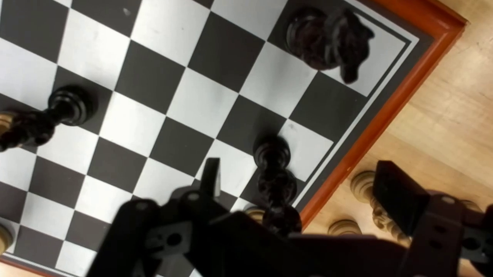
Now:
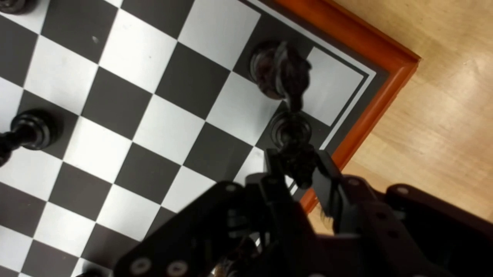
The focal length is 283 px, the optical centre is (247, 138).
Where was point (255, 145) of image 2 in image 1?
[288, 117]
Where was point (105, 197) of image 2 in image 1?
[141, 170]
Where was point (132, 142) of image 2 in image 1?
[166, 116]
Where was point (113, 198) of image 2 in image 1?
[149, 171]
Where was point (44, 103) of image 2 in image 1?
[78, 79]
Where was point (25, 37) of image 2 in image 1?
[57, 11]
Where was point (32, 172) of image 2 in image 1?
[71, 147]
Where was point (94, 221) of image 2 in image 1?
[131, 193]
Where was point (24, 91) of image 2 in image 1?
[58, 67]
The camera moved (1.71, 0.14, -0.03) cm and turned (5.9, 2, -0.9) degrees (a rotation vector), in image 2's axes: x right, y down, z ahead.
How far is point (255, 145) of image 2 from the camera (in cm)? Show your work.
Match in image 1: (288, 117)
Lens distortion: small
Without the rotation = (288, 117) rotated by (-5.9, -2, 0.9) degrees = (278, 147)
Parallax in x = 278 - 255 = 23 px
Pixels from centre = 278 - 247 = 31 px
Depth = (focal length · move right - pixels from centre · move ahead) / parallax = (283 · 1.71 - 31 · (-0.03)) / 23 = (483.93 - (-0.93)) / 23 = 484.86 / 23 = 21.1 cm
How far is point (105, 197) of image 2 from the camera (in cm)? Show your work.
Match in image 1: (141, 170)
Lens distortion: small
Without the rotation = (141, 170) rotated by (-5.9, -2, 0.9) degrees = (127, 199)
Parallax in x = 127 - 105 = 22 px
Pixels from centre = 127 - 247 = -120 px
Depth = (focal length · move right - pixels from centre · move ahead) / parallax = (283 · 1.71 - (-120) · (-0.03)) / 22 = (483.93 - 3.6) / 22 = 480.33 / 22 = 21.8 cm
